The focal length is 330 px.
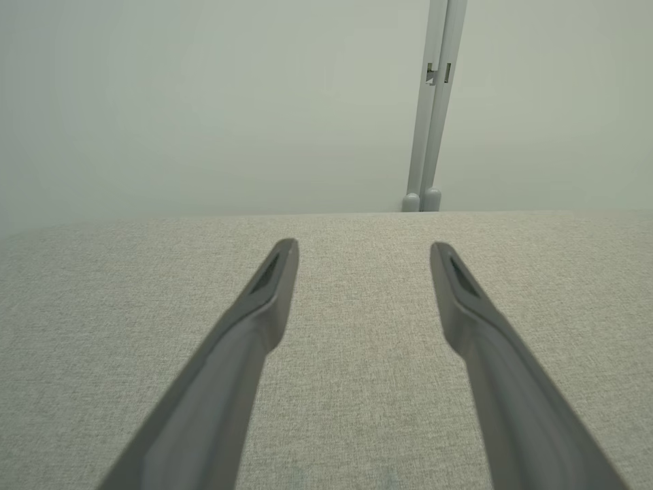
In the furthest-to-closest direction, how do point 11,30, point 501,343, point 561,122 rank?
1. point 561,122
2. point 11,30
3. point 501,343

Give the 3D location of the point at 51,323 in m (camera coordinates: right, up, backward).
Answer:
(-0.202, -0.058, -0.256)

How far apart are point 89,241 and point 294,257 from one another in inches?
13.41

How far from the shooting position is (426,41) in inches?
21.22

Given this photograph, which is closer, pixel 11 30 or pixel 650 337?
pixel 650 337

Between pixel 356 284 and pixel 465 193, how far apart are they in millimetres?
552

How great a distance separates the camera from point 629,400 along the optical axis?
0.189 m

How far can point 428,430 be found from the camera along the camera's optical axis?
0.184m

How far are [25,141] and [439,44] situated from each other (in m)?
0.738

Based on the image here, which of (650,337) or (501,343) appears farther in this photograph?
(650,337)

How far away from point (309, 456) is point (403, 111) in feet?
1.907

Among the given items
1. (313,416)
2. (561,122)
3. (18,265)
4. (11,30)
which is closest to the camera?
(313,416)

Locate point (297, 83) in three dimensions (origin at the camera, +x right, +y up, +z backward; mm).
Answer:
(-49, 278, -566)

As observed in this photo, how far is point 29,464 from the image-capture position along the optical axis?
0.178 metres

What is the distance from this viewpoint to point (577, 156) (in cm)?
69.2

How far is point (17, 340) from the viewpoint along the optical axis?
0.806ft

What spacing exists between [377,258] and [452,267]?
0.738 feet

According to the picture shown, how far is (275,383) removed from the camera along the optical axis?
21.0cm

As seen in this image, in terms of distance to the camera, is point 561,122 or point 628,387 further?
point 561,122

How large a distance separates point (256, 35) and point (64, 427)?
545mm

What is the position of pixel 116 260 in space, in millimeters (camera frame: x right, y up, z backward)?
(-191, -14, -318)

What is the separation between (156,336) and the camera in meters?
0.243

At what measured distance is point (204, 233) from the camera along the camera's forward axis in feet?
1.163
